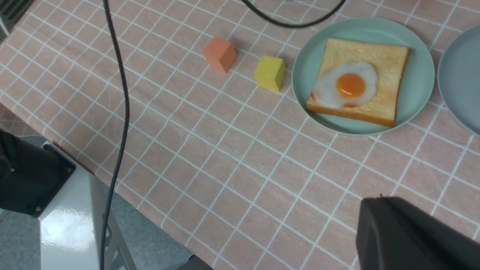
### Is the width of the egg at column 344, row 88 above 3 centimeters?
Yes.

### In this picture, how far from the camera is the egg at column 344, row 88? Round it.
About 46 centimeters.

